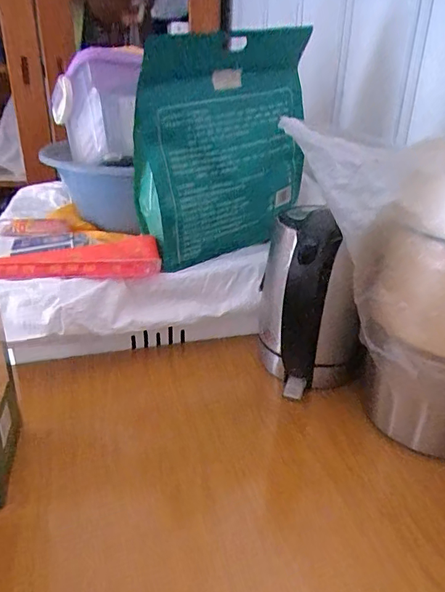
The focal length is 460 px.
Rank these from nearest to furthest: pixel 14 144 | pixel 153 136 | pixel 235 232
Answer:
pixel 153 136
pixel 235 232
pixel 14 144

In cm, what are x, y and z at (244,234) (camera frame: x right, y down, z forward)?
(3.4, -9.2, 68.5)

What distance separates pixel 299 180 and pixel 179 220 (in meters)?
0.22

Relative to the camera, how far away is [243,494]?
636mm

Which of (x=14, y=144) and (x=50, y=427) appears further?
(x=14, y=144)

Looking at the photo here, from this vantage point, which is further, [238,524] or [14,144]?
[14,144]

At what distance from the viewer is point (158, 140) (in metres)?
0.54

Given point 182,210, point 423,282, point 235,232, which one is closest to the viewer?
point 423,282

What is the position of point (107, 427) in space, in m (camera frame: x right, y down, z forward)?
(-0.164, 0.188, 0.655)

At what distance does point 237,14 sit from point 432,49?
61.6 cm

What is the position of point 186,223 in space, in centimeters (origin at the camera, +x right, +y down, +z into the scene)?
(-4.8, -9.7, 61.4)

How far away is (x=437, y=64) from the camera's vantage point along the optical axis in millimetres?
585

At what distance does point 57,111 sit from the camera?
0.66 metres

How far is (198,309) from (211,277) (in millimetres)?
47

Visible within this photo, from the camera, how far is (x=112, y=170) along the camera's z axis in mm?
700

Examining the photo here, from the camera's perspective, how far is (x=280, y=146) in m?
0.67

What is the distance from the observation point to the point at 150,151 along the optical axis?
542mm

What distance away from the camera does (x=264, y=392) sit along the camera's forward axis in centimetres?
62.9

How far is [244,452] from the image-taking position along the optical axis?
2.098ft

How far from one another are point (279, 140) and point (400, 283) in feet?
1.12

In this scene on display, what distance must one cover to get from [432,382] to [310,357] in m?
0.14

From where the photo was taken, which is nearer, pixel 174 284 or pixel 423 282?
pixel 423 282

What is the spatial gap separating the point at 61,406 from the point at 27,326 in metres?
0.14
